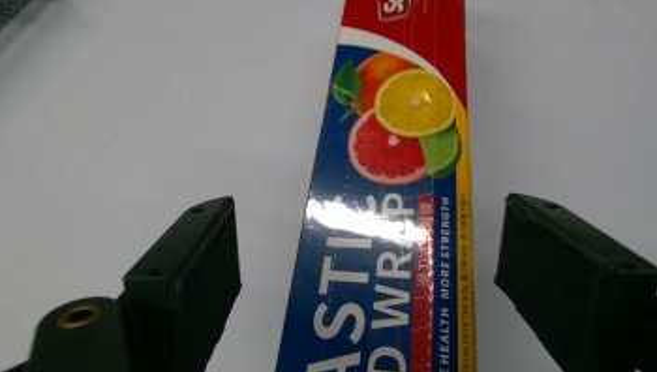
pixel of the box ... [387, 250]
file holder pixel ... no file holder in this image
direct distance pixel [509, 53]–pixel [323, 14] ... 11.7 centimetres
